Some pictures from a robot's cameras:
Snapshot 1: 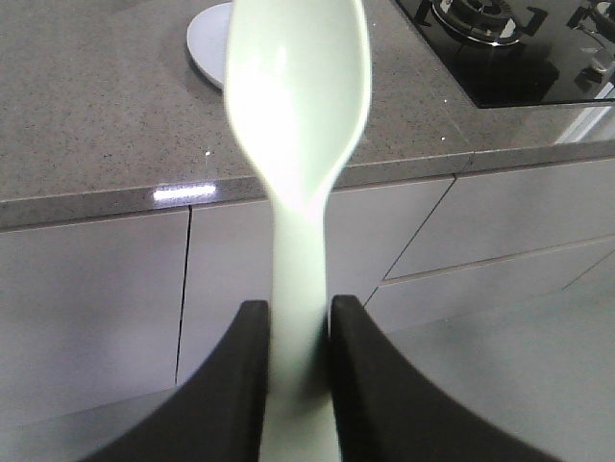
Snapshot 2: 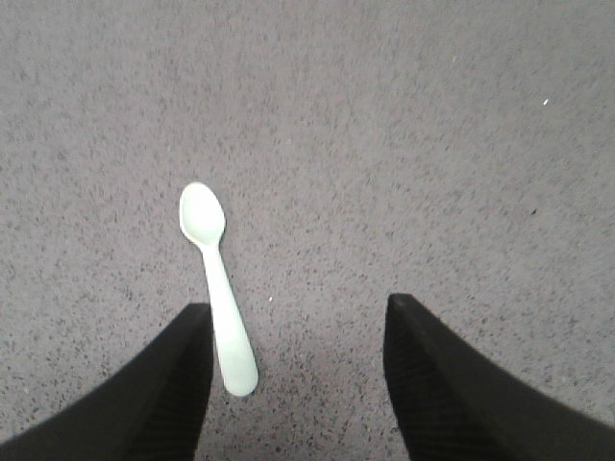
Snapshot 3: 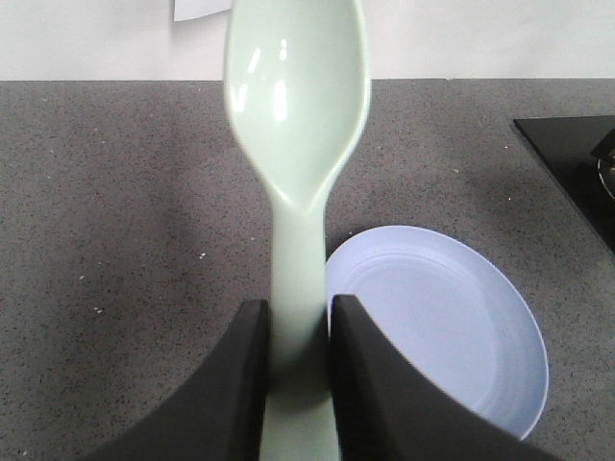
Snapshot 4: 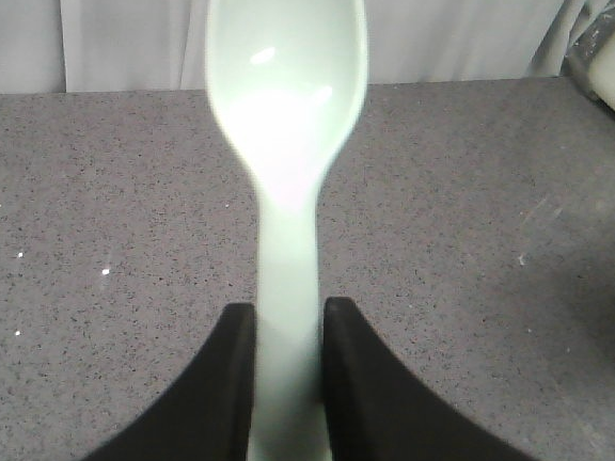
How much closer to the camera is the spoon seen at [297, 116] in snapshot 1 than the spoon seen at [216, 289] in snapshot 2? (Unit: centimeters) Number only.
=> 20.4
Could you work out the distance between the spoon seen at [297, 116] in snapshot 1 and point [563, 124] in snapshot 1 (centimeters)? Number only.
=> 75.2
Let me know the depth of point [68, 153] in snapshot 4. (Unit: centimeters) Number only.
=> 53.8
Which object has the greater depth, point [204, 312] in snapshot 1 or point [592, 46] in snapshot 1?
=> point [592, 46] in snapshot 1
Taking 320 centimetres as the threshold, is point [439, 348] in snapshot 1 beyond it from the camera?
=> No
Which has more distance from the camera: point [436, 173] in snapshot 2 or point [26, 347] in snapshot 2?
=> point [436, 173] in snapshot 2
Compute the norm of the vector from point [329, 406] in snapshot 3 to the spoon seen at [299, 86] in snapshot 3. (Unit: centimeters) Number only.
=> 8.8
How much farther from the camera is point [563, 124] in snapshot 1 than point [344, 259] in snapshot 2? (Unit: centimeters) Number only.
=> 39.0
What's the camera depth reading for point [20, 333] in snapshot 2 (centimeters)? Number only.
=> 30.1
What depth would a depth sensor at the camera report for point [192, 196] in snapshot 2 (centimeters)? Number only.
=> 37.2
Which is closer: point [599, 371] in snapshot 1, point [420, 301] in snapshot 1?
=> point [420, 301] in snapshot 1
